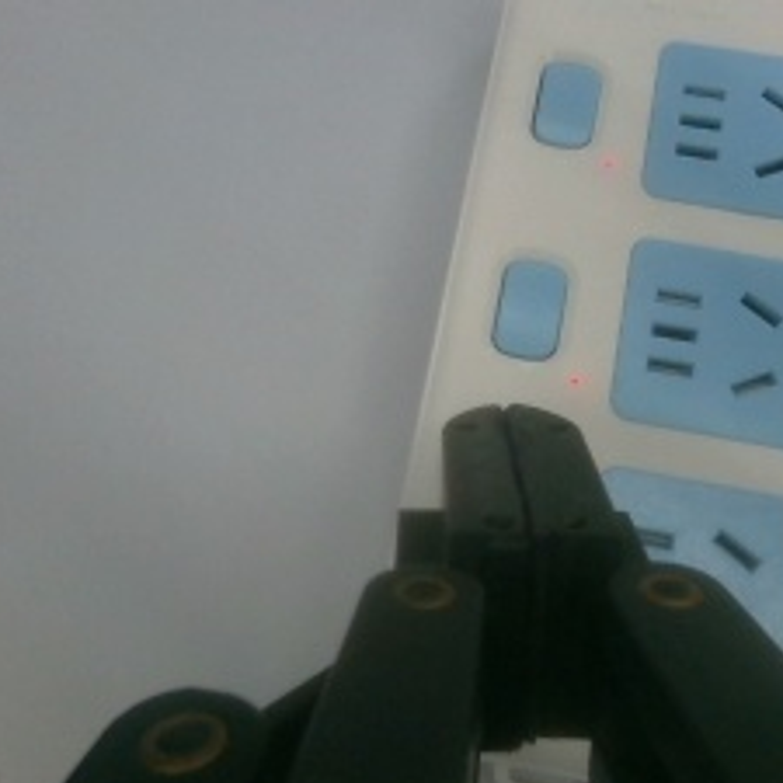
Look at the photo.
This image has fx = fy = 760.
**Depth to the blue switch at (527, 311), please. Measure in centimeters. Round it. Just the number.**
14

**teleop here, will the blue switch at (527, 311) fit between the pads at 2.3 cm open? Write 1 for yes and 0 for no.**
1

